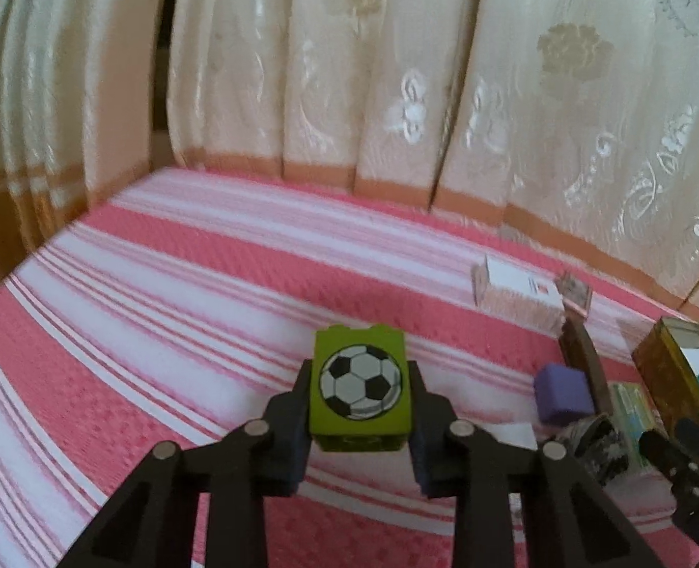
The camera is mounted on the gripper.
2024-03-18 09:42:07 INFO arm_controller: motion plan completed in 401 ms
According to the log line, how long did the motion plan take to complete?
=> The motion plan took 401 ms to complete.
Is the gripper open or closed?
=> The gripper is closed around a block.
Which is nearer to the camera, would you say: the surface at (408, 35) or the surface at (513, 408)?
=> surface at (513, 408)
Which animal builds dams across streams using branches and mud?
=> The beaver
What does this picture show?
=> A black gripper holds a block with a soccer ball printed on it, above a striped cloth with a few small objects on it.
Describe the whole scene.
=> Two dark gripper fingers hold a small block in front of a surface covered with a striped cloth. Several small items, including a purple-blue block and a small white box, are grouped on the right side. Pale patterned curtains hang behind the surface.
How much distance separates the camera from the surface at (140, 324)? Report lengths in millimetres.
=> 168
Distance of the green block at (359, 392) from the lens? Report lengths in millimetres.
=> 90
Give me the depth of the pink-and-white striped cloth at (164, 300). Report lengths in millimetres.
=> 188
